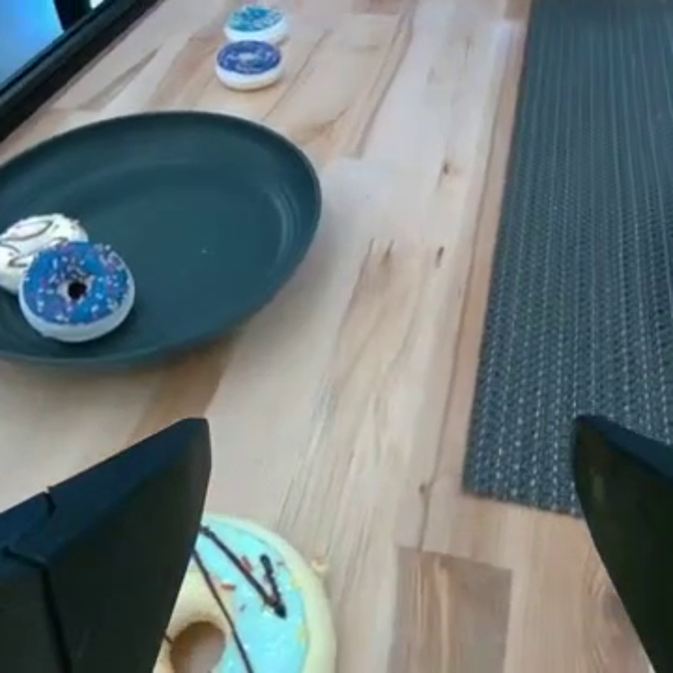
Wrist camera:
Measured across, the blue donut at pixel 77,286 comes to 4.7 centimeters.
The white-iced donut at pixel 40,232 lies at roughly 30.0 centimeters from the camera.
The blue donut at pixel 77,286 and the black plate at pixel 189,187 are 10.7 centimeters apart.
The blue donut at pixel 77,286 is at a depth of 27.0 centimeters.
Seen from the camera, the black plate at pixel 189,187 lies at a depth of 35.0 centimeters.
